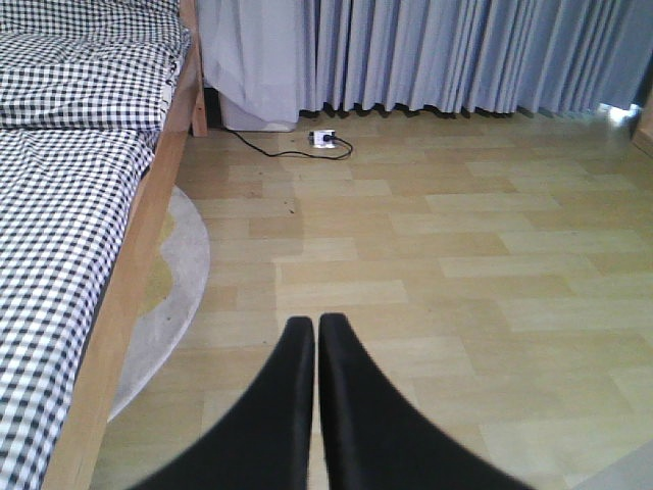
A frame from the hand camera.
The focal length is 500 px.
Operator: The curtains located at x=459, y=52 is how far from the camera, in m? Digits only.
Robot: 2.370
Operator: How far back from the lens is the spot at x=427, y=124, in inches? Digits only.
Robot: 99.0
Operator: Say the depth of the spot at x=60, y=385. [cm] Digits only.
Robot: 66.0
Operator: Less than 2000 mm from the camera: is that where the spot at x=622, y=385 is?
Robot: Yes.
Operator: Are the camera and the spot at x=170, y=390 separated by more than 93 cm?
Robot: Yes.
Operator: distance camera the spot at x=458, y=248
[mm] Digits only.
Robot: 1681
